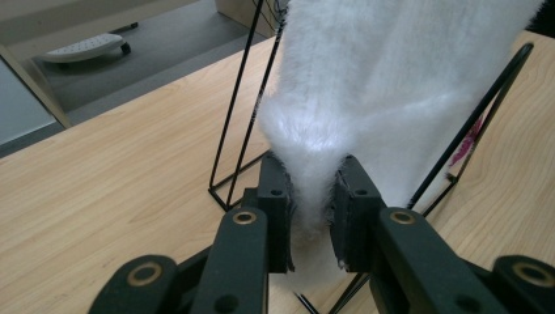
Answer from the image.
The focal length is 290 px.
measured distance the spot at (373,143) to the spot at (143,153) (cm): 28.9
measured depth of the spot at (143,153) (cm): 32.3
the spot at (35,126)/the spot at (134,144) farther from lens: spot at (35,126)
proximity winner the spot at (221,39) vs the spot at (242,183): spot at (242,183)
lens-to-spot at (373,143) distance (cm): 10.3
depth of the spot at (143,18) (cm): 119.4
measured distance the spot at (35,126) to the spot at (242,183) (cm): 126.0
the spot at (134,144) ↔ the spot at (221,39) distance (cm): 151.6
